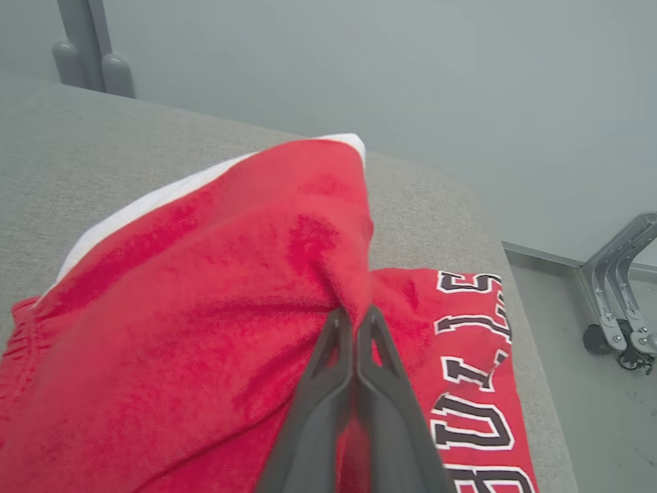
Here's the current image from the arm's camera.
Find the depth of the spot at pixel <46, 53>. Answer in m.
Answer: about 0.623 meters
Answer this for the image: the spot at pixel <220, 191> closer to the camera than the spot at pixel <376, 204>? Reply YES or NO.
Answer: YES
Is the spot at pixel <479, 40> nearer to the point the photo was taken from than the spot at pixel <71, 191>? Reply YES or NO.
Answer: NO
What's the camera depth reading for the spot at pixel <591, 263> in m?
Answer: about 0.766 meters
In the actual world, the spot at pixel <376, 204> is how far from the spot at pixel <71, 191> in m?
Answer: about 0.213 meters
